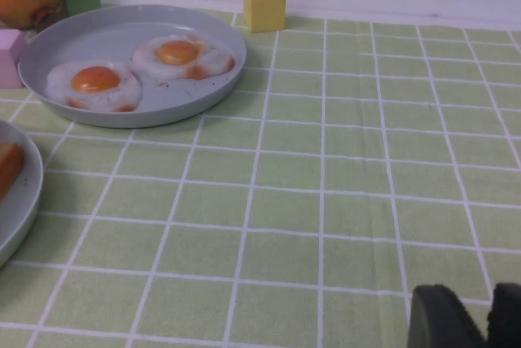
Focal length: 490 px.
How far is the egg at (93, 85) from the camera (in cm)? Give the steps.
Real span: about 7.9 cm
Edge pixels: (46, 80), (141, 90)
Span in the image = sqrt((141 - 46)^2 + (90 - 80)^2) = 96 px
Distance from the camera = focal length * real span / span in the image = 490 * 7.9 / 96 = 40.3 cm
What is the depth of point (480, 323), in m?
0.262
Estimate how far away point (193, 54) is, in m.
0.440
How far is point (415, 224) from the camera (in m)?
0.312
